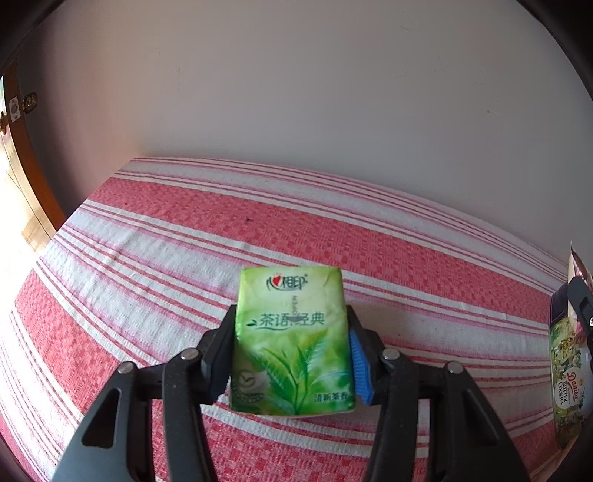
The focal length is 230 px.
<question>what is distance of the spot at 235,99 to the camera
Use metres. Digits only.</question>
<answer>0.213</answer>
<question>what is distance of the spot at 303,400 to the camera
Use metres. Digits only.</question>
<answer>0.077</answer>
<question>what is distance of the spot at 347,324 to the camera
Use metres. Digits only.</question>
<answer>0.097</answer>
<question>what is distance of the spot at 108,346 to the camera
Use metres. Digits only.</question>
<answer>0.105</answer>
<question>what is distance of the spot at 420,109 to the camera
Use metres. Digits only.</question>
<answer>0.172</answer>
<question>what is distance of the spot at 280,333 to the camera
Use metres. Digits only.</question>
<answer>0.093</answer>
